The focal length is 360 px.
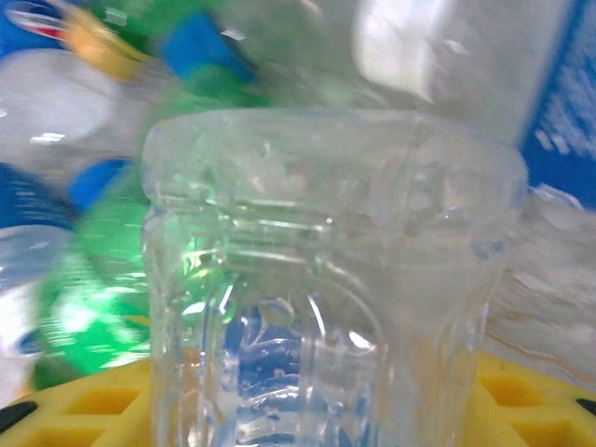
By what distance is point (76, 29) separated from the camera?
14.4 cm

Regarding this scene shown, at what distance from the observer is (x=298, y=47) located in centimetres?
15.2

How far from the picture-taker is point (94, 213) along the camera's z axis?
0.12 meters

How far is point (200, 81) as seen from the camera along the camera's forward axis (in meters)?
0.12

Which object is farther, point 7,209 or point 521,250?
point 7,209

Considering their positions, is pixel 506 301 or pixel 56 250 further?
pixel 56 250

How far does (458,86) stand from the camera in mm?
124

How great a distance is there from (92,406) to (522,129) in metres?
0.14

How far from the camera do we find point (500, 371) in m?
0.07

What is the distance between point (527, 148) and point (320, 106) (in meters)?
0.07

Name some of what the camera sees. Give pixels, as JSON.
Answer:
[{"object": "clear bottle", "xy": [326, 279]}]

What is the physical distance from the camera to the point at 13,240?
0.522 ft

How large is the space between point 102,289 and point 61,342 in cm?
2.5

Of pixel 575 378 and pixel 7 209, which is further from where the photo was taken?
pixel 7 209

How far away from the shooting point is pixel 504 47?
0.12 metres

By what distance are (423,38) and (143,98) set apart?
5.44 inches

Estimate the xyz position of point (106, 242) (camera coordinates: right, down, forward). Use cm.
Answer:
(-5.9, 0.6, 11.0)

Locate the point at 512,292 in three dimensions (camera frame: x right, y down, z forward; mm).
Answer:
(67, 22, 114)
